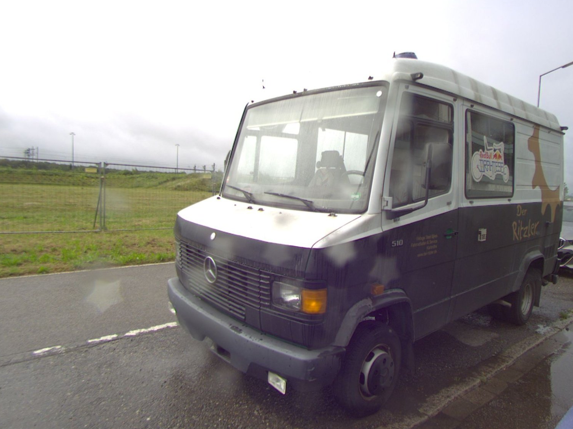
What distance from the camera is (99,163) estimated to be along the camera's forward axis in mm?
10401

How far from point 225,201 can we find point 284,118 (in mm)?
1023

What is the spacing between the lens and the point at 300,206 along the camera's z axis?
2.88 metres

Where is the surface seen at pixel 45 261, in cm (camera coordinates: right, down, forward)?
(-406, 75, 647)

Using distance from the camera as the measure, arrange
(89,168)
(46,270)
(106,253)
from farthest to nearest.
(89,168) → (106,253) → (46,270)

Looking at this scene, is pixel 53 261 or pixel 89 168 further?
pixel 89 168

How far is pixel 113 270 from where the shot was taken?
6.11 meters

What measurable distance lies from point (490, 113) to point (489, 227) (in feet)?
3.45

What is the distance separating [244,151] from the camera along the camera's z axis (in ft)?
12.8

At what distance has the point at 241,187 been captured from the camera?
363 centimetres

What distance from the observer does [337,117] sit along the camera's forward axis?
9.85 ft

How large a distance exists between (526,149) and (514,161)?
34cm

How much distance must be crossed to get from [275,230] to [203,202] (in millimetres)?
1355

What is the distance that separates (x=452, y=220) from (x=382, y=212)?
93 centimetres

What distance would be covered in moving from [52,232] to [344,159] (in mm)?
8401

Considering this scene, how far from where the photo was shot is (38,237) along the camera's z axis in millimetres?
9282

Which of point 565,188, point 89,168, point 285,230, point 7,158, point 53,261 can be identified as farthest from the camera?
point 89,168

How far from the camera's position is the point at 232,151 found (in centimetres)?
401

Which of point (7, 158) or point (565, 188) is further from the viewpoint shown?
point (7, 158)

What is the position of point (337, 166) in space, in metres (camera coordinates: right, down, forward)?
(0.69, -0.62, 5.11)

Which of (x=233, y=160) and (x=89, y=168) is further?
(x=89, y=168)

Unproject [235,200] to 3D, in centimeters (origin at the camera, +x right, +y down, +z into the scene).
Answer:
(-47, -12, 348)

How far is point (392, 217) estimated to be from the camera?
2569mm
